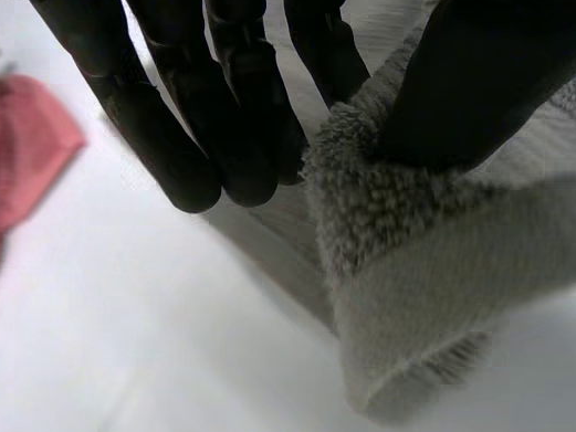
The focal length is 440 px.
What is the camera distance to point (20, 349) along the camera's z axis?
27.0 cm

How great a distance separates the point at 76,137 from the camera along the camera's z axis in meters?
0.308

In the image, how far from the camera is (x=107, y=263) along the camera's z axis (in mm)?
264

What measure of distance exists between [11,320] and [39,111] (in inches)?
6.41

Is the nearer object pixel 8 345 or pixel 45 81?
pixel 8 345

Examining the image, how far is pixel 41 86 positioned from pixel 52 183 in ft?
0.318

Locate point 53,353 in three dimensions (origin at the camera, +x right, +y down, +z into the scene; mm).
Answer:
(-138, 81, 258)

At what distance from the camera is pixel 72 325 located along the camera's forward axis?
0.259 metres

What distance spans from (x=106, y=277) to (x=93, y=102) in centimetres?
14.4

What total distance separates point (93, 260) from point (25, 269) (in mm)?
60

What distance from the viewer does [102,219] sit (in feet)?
0.919

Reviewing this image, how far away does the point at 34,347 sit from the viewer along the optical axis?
0.871 ft

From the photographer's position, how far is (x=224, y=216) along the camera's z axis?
0.763 feet

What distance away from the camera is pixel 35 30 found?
44.0 cm

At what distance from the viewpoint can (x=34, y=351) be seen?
0.264 meters

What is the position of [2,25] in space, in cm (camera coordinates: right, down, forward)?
(-32.4, -21.6, 49.4)

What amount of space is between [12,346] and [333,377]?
0.212 meters

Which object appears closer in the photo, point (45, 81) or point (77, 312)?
point (77, 312)

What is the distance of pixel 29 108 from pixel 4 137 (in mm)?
30

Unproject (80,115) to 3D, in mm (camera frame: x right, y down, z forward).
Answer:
(-157, -76, 329)

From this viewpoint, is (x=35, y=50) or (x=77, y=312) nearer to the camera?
(x=77, y=312)
